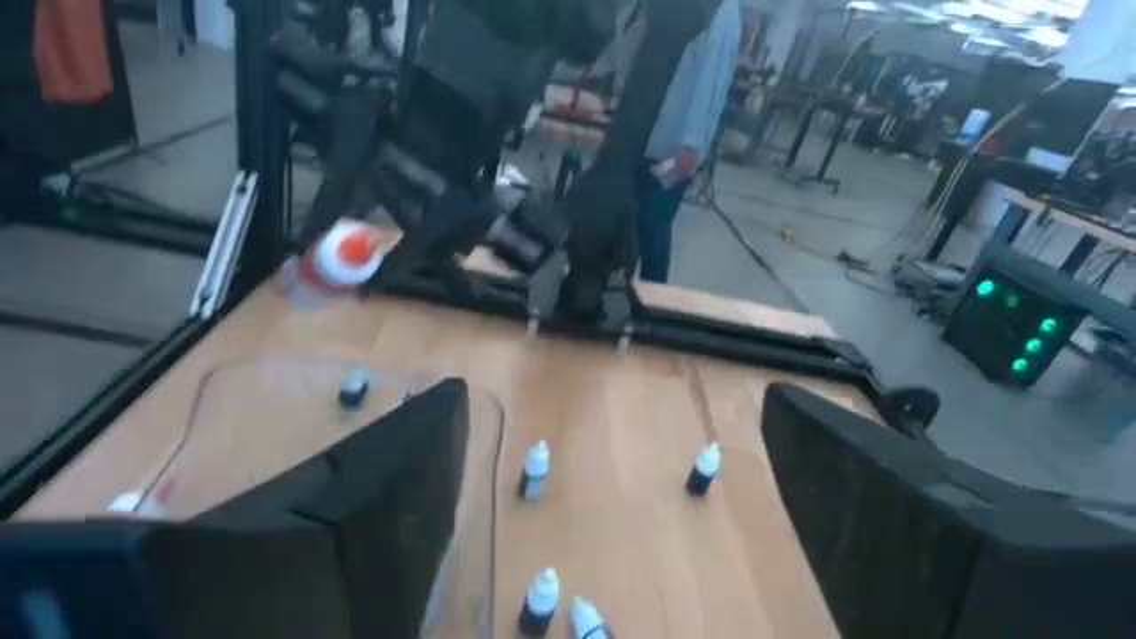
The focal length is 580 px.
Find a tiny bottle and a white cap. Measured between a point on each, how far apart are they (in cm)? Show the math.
Tiny bottle: at (707, 464), depth: about 47.2 cm
White cap: at (542, 595), depth: about 32.8 cm
Difference in the image plane: about 13.4 cm
Depth difference = 47.2 - 32.8 = 14.4 cm
Distance = sqrt(difference in the image plane^2 + depth difference^2) = sqrt(13.4^2 + 14.4^2) = 19.7 cm
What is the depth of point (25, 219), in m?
0.61
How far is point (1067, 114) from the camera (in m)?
3.33
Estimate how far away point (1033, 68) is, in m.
3.62
